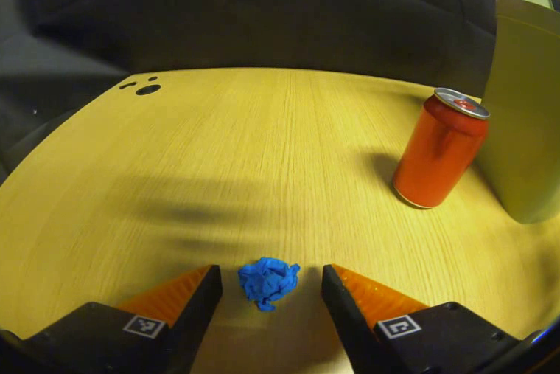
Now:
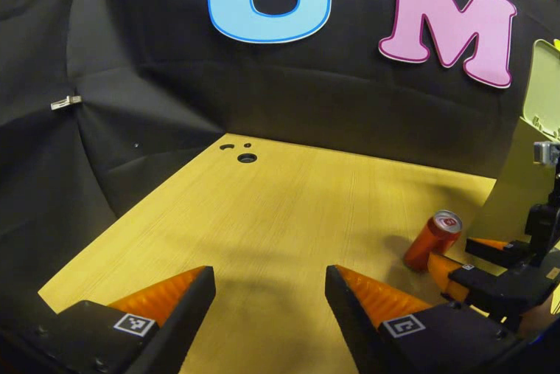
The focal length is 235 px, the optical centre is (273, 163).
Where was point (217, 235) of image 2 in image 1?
[91, 189]
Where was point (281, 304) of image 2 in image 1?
hidden
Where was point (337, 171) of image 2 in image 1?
[267, 87]
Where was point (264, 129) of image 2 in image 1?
[172, 57]
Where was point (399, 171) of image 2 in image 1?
[350, 84]
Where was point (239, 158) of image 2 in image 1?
[140, 92]
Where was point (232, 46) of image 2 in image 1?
out of view
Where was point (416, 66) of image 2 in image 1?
out of view
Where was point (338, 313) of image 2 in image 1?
on the gripper
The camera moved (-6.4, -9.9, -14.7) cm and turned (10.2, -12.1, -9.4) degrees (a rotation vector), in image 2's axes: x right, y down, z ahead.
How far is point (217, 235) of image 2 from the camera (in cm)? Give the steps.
Same point in image 1: (91, 189)
Lens distortion: too large to triangulate
Depth ≈ 38.0 cm
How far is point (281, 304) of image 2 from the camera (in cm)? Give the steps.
Same point in image 1: hidden, so can't triangulate
Depth ≈ 26.6 cm
